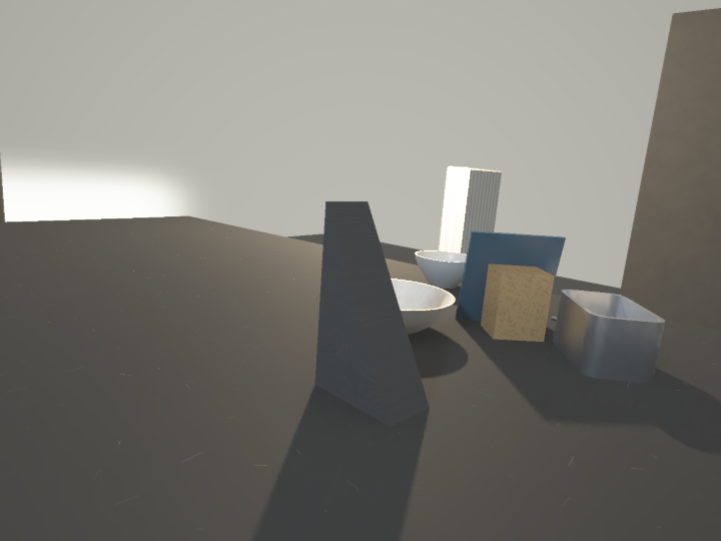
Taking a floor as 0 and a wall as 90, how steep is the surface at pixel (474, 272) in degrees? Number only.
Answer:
79
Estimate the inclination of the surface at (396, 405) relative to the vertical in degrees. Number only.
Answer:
29
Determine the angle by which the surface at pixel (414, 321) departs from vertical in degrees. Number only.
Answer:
34
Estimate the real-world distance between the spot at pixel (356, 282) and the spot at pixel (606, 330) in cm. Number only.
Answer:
27
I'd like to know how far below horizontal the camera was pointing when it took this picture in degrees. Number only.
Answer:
12
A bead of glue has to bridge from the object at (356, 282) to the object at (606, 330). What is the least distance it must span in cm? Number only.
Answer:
20
